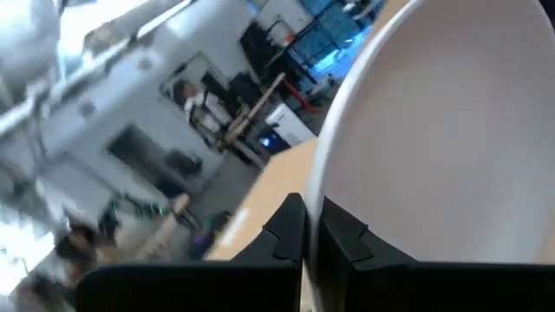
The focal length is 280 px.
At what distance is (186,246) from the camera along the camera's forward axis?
2418 millimetres

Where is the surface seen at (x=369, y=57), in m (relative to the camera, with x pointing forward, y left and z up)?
(0.095, -0.030, 0.034)

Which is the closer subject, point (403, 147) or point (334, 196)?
point (334, 196)

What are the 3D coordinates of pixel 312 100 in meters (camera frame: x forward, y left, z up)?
(4.457, -0.514, 0.928)

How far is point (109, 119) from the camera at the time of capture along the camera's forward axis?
3934mm

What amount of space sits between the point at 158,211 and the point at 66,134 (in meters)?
2.26

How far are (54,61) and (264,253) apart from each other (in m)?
4.56

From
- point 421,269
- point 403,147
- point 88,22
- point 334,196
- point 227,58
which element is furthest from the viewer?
point 227,58

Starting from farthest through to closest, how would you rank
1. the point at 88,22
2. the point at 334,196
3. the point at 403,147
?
1. the point at 88,22
2. the point at 403,147
3. the point at 334,196

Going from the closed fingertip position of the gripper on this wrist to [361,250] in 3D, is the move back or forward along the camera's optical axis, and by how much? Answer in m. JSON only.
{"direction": "back", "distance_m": 0.047}

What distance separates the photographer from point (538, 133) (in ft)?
0.55

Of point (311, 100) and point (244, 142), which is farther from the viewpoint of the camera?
point (311, 100)

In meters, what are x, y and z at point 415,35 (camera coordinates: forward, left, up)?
(0.121, -0.059, 0.053)

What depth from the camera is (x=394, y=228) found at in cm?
14.0

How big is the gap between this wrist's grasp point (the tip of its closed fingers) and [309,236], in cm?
2.2

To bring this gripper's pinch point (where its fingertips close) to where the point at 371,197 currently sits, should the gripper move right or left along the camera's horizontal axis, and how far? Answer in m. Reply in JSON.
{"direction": "right", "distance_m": 0.032}

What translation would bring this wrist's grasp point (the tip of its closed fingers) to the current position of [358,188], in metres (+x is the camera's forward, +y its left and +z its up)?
(0.015, -0.025, 0.006)

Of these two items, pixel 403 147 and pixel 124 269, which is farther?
pixel 403 147

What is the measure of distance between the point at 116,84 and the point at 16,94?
1071 millimetres

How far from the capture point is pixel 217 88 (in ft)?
13.91

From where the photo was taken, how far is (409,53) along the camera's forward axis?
124mm

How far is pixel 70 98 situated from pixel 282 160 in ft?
12.67

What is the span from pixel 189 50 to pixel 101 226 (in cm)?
274.6

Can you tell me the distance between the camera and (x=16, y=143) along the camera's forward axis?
11.685ft

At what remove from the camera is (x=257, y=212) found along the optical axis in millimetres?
1135

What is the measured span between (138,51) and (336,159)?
463.5 cm

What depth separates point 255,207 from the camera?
46.90 inches
